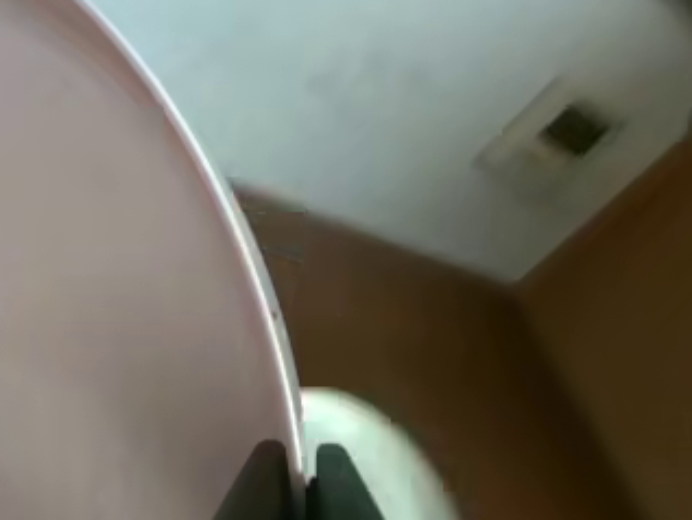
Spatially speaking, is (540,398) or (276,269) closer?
(276,269)

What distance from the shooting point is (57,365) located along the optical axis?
12.5 cm

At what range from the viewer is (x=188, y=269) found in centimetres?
11.1

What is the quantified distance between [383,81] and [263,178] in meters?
0.15

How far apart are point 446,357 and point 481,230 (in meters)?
0.17

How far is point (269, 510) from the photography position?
7.4 cm

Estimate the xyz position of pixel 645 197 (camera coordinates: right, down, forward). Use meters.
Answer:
(0.349, -0.074, 0.850)

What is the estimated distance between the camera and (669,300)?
81.2 centimetres

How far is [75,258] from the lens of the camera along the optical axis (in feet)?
0.40

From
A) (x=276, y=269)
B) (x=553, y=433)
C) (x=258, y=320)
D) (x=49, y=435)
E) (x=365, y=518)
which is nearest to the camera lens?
(x=365, y=518)

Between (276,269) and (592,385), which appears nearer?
(276,269)

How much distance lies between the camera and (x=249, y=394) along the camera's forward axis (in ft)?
0.35

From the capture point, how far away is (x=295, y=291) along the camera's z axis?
0.67 metres

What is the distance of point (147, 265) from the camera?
4.53 inches

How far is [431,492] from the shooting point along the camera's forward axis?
23.32 inches

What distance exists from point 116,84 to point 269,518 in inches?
3.05

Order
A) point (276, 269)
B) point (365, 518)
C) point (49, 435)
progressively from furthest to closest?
1. point (276, 269)
2. point (49, 435)
3. point (365, 518)

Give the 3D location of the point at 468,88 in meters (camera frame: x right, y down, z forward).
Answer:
(0.118, -0.167, 0.690)

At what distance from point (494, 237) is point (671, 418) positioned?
273mm

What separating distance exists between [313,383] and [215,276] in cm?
49.5

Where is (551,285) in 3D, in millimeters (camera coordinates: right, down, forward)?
(257, 31, 916)

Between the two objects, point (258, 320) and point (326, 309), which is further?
point (326, 309)

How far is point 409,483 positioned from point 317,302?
7.71 inches
